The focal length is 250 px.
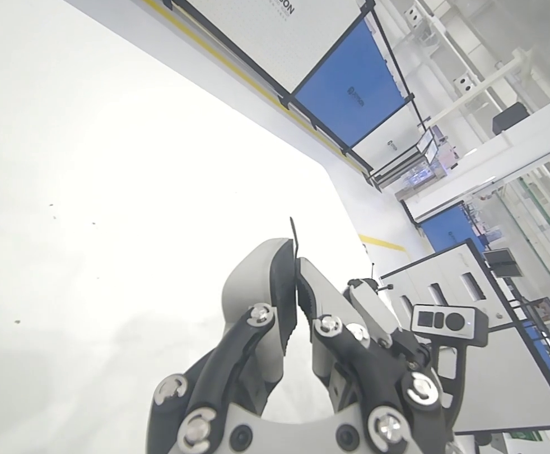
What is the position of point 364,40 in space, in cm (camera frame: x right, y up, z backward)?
(68.5, 137.3, -193.8)

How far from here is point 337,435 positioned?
2.13 inches

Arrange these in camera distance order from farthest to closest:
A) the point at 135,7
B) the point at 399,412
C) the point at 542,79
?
1. the point at 542,79
2. the point at 135,7
3. the point at 399,412

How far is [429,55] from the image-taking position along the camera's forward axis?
3679 millimetres

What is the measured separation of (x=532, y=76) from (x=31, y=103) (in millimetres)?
4920

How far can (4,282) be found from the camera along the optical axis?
0.17 metres

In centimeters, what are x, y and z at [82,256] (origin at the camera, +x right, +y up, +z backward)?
(-14.8, -2.5, -20.3)

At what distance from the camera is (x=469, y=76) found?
340.3cm

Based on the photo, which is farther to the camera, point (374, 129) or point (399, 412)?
point (374, 129)

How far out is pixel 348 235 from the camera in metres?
0.62

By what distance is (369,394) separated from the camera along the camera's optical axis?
0.06 meters

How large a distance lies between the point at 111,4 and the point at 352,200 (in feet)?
6.97

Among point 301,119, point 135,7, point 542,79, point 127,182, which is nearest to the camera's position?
point 127,182

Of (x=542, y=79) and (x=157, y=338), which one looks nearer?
(x=157, y=338)

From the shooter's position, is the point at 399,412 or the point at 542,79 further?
the point at 542,79

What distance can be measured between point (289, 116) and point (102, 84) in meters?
2.27

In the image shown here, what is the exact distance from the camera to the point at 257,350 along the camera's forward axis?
0.270ft

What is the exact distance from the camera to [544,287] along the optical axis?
314.5 cm

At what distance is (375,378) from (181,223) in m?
0.26

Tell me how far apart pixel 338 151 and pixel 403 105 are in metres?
0.75

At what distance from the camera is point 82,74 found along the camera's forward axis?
0.942 ft

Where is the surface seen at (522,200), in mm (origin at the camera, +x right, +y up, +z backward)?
(3484, 365, -3283)

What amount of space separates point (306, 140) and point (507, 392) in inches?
87.14
